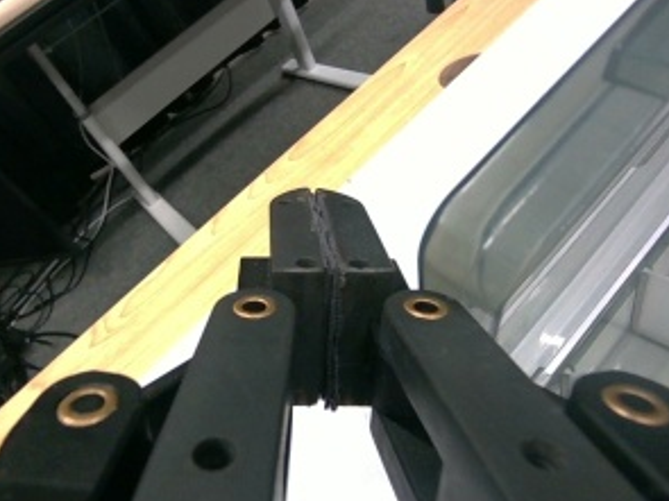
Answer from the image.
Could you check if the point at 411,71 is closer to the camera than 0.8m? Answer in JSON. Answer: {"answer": true}
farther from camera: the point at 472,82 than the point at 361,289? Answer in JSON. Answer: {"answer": true}
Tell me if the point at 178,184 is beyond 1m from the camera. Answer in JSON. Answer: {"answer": true}
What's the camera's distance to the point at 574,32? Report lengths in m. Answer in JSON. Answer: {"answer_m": 0.359}
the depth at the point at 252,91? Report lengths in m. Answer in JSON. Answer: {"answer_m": 1.922}
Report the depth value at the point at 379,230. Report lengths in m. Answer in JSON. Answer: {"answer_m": 0.296}
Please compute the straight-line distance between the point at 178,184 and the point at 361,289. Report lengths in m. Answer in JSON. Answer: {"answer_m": 1.683}
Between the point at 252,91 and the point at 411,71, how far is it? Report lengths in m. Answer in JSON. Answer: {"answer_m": 1.611}
